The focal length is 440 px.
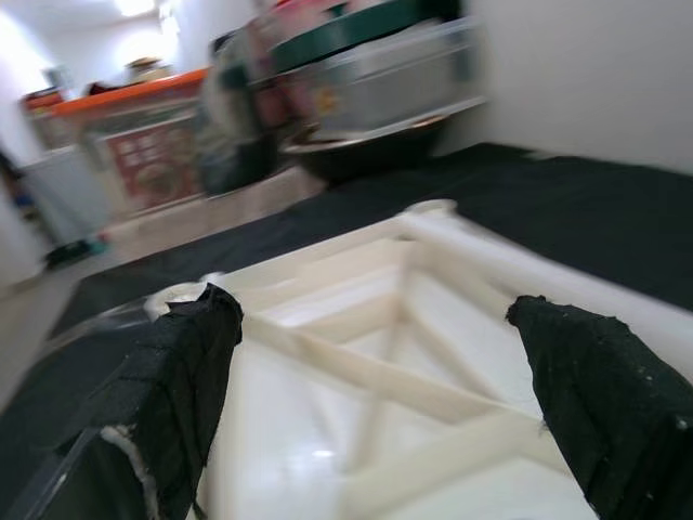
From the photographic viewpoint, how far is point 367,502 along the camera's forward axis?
0.25 meters

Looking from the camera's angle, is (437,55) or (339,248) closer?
(339,248)

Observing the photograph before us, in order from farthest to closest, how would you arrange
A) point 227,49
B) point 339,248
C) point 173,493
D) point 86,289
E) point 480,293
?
point 227,49 > point 86,289 > point 339,248 > point 480,293 > point 173,493

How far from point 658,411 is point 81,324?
65.0cm

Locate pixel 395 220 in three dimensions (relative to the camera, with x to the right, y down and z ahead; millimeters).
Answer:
(60, -52, 568)

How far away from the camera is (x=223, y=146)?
1071 millimetres

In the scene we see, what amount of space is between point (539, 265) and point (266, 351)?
0.25 m

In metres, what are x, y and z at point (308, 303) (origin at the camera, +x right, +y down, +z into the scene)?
(-0.044, 0.046, 0.472)

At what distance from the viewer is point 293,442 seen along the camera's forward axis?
0.30 m

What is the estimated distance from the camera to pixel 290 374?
37.0 cm

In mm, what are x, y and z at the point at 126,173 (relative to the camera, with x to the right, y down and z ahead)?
(-527, -206, 1037)

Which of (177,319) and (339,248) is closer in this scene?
(177,319)

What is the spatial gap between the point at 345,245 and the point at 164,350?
1.547 feet

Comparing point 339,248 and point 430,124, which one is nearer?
point 339,248

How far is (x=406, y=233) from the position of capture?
53.2 centimetres

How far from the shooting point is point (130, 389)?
65 millimetres

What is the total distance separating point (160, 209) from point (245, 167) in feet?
0.76

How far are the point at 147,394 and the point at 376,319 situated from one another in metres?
0.35

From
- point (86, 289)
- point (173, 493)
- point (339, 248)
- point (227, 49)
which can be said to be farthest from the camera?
point (227, 49)

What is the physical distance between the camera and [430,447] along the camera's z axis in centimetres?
26.6

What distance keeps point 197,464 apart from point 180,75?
3.584ft

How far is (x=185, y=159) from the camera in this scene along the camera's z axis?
41.83 inches

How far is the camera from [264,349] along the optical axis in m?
0.41
